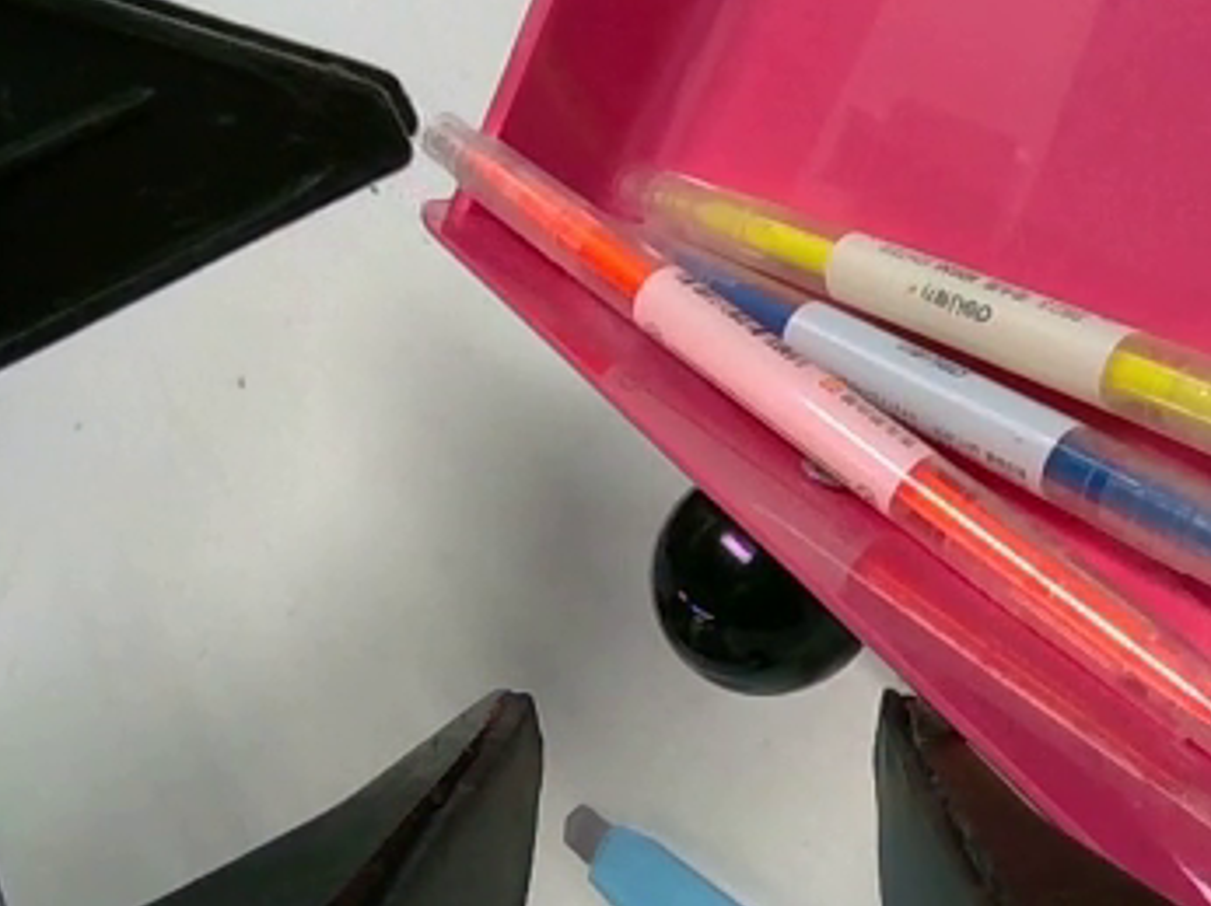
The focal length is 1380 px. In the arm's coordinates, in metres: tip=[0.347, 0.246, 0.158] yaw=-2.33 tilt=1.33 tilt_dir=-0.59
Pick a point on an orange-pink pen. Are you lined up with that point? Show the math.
Orange-pink pen: at (834, 439)
Spot straight below the gripper: (1166, 902)
Gap right in the picture ≈ 0.012 m, ignoring height (the point only appears left of the landing spot because of the viewpoint)
Gap up in the picture ≈ 0.035 m
Picture right, in the arm's axes = (cos(yaw), sin(yaw)) = (cos(-2.33), sin(-2.33)) = (-0.688, -0.725)
Picture up, in the arm's axes = (-sin(yaw), cos(yaw)) = (0.725, -0.688)
Move = gap right · picture right + gap up · picture up = 0.012 · (-0.688, -0.725) + 0.035 · (0.725, -0.688) = (0.017, -0.033) m
Goal = tip + move = (0.347, 0.246) + (0.017, -0.033) = (0.364, 0.213) m
Length of the move = √(0.017² + (-0.033)²) = 0.037 m
Lined up (within 0.02 m)? 0.037 ≥ 0.02, so no
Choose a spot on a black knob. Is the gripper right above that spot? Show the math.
Black knob: at (750, 592)
Spot straight below the gripper: (1166, 902)
Gap right in the picture ≈ -0.003 m
Gap up in the picture ≈ 0.021 m
Picture right, in the arm's axes = (cos(yaw), sin(yaw)) = (cos(-2.33), sin(-2.33)) = (-0.688, -0.725)
Picture up, in the arm's axes = (-sin(yaw), cos(yaw)) = (0.725, -0.688)
Move = gap right · picture right + gap up · picture up = -0.003 · (-0.688, -0.725) + 0.021 · (0.725, -0.688) = (0.017, -0.012) m
Goal = tip + move = (0.347, 0.246) + (0.017, -0.012) = (0.364, 0.234) m
Length of the move = √(0.017² + (-0.012)²) = 0.021 m
Lined up (within 0.02 m)? 0.021 ≥ 0.02, so no
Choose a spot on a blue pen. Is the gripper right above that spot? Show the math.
Blue pen: at (1132, 480)
Spot straight below the gripper: (1166, 902)
Gap right in the picture ≈ 0.043 m, ignoring height (the point only appears left of the landing spot because of the viewpoint)
Gap up in the picture ≈ 0.026 m
Picture right, in the arm's axes = (cos(yaw), sin(yaw)) = (cos(-2.33), sin(-2.33)) = (-0.688, -0.725)
Picture up, in the arm's axes = (-sin(yaw), cos(yaw)) = (0.725, -0.688)
Move = gap right · picture right + gap up · picture up = 0.043 · (-0.688, -0.725) + 0.026 · (0.725, -0.688) = (-0.011, -0.049) m
Goal = tip + move = (0.347, 0.246) + (-0.011, -0.049) = (0.336, 0.197) m
Length of the move = √((-0.011)² + (-0.049)²) = 0.050 m
Lined up (within 0.02 m)? 0.050 ≥ 0.02, so no
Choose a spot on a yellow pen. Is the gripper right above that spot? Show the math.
Yellow pen: at (1111, 362)
Spot straight below the gripper: (1166, 902)
Gap right in the picture ≈ 0.043 m, ignoring height (the point only appears left of the landing spot because of the viewpoint)
Gap up in the picture ≈ 0.040 m
Picture right, in the arm's axes = (cos(yaw), sin(yaw)) = (cos(-2.33), sin(-2.33)) = (-0.688, -0.725)
Picture up, in the arm's axes = (-sin(yaw), cos(yaw)) = (0.725, -0.688)
Move = gap right · picture right + gap up · picture up = 0.043 · (-0.688, -0.725) + 0.040 · (0.725, -0.688) = (-0.001, -0.059) m
Goal = tip + move = (0.347, 0.246) + (-0.001, -0.059) = (0.346, 0.187) m
Length of the move = √((-0.001)² + (-0.059)²) = 0.059 m
Lined up (within 0.02 m)? 0.059 ≥ 0.02, so no
